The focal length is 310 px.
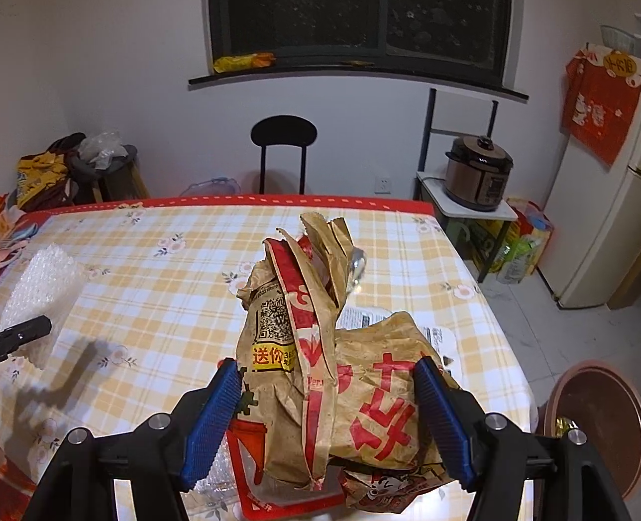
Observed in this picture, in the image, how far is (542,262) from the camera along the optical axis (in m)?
1.445

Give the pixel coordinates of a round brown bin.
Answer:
[601, 428]

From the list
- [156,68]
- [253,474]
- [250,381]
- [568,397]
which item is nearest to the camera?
[250,381]

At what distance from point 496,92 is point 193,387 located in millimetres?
1611

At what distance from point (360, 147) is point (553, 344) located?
52.38 inches

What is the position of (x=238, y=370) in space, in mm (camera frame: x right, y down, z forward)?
(-31, 41, 107)

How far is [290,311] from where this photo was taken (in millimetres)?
116

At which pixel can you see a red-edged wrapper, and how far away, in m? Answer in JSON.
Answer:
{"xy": [253, 477], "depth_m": 0.178}

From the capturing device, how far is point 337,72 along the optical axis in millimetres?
1128

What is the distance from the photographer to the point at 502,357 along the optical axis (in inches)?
11.70

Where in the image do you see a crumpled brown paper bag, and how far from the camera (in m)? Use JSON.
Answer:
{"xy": [322, 363], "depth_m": 0.106}

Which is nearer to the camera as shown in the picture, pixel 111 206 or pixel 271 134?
pixel 111 206

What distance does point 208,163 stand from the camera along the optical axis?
4.469ft

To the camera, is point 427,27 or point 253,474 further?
point 427,27

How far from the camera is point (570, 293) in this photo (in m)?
1.190

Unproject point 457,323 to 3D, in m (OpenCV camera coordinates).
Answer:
(0.173, 0.078, 0.356)

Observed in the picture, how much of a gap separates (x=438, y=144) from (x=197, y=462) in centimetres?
154.5

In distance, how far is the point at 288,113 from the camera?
1.241 meters

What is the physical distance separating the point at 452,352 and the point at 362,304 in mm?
140

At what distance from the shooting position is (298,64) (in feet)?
3.705
